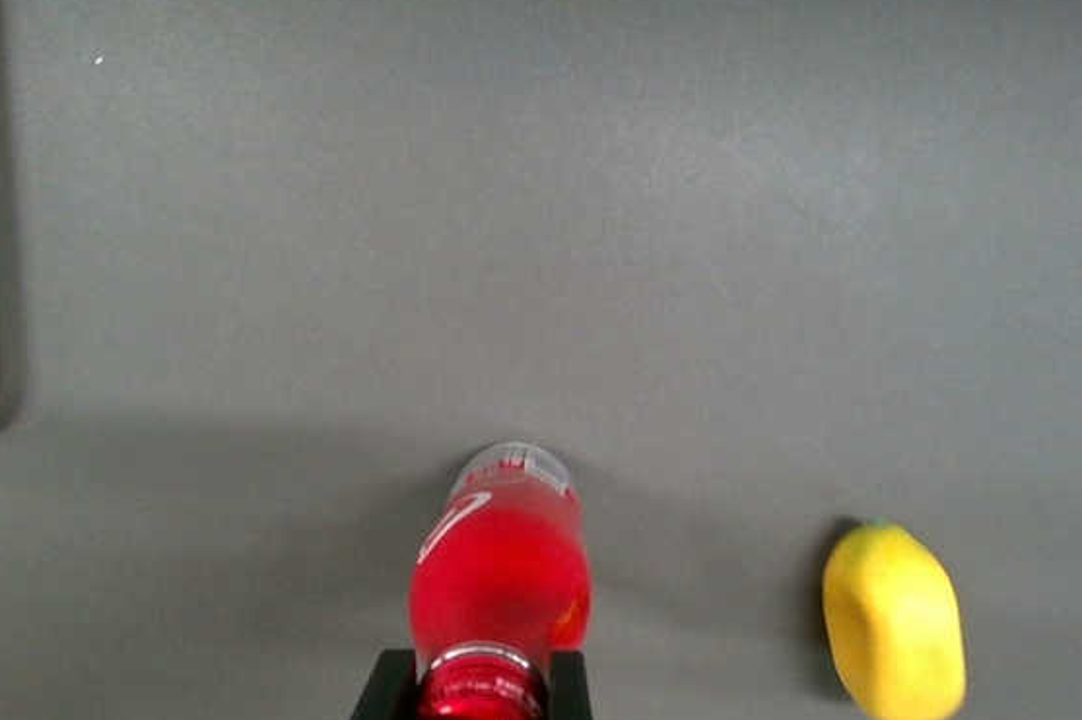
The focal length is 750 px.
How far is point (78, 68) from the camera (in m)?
0.285
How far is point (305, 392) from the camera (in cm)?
31.2
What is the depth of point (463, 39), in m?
0.285
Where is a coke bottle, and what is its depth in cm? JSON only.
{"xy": [502, 577], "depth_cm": 17.6}
